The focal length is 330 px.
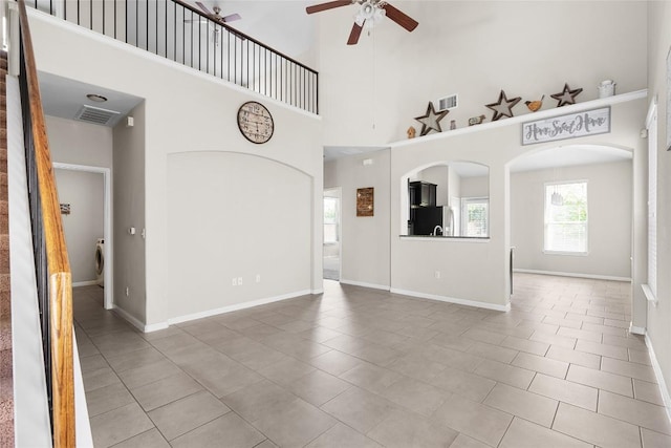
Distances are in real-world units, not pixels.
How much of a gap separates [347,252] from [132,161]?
4202 mm

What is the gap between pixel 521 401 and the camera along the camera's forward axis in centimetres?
239

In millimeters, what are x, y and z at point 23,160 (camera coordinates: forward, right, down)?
(1875, -1775, -364)

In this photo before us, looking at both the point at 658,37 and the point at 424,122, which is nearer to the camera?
the point at 658,37

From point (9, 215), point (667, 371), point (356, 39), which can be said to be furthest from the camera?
point (356, 39)

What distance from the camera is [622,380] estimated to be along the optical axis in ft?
8.95

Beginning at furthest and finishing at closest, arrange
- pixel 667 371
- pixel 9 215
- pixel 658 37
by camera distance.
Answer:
pixel 658 37, pixel 667 371, pixel 9 215

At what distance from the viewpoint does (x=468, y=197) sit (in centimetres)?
952

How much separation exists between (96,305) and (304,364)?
4029 mm

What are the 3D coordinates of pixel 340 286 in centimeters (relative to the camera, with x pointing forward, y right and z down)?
(665, 10, 127)

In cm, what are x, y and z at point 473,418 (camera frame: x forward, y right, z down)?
(219, 92, 129)

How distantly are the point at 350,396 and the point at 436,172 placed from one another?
7.32 metres

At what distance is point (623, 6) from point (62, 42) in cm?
658

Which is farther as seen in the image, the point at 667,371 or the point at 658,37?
the point at 658,37

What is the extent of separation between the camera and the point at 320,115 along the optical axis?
5973 mm

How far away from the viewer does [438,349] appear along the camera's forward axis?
3.36 m

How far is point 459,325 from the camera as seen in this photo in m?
4.15

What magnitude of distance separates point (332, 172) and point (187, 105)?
3.67m

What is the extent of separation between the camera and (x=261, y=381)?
105 inches

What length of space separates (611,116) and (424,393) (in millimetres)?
4014

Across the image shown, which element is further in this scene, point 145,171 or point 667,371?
point 145,171

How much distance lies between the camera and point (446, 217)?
24.8 ft

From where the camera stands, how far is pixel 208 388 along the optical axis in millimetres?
2557
